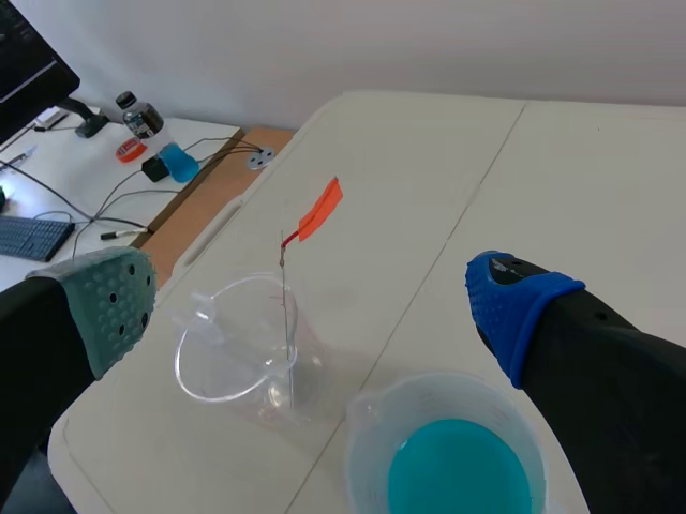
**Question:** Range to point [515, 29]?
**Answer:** 54.0 cm, roughly.

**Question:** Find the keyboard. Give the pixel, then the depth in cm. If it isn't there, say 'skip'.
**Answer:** [32, 235], 108.3 cm

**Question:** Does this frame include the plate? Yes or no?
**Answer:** No.

